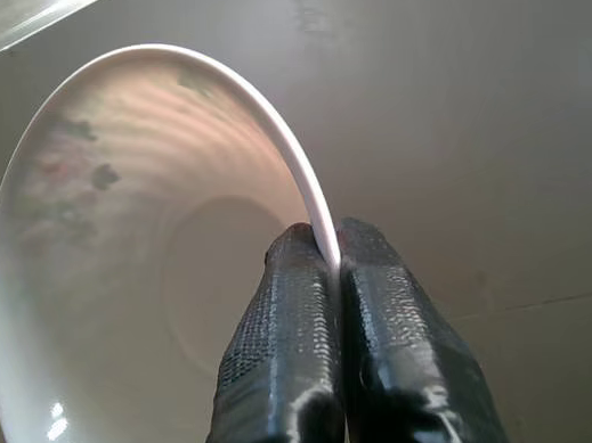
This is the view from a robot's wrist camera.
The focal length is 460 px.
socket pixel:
no socket visible
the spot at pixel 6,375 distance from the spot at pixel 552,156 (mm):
261
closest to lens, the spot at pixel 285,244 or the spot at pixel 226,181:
spot at pixel 285,244
